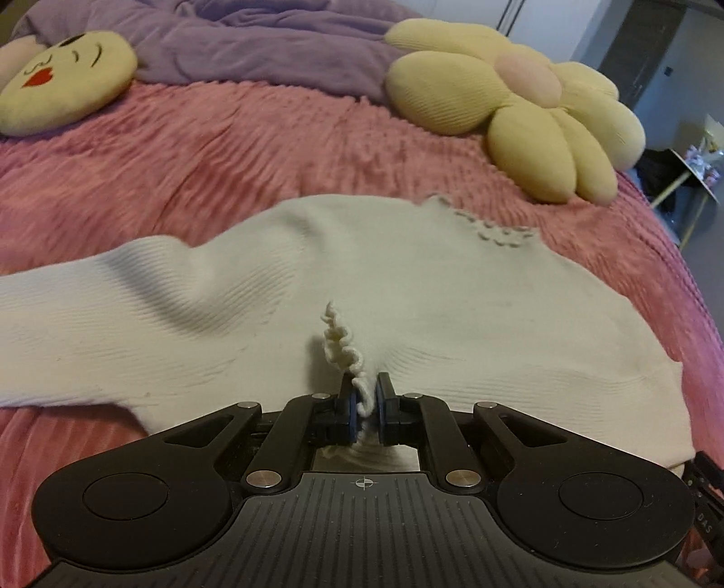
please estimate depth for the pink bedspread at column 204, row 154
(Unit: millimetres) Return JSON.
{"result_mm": 268}
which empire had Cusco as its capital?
the Inca Empire
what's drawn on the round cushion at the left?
It has a face with a red mouth on it.
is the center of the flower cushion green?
no, it's pale pink
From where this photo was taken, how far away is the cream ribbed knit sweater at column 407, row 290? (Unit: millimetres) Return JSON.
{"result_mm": 220}
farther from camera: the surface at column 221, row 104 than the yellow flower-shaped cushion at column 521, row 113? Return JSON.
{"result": false}
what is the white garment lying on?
It's lying on the pink bedspread.
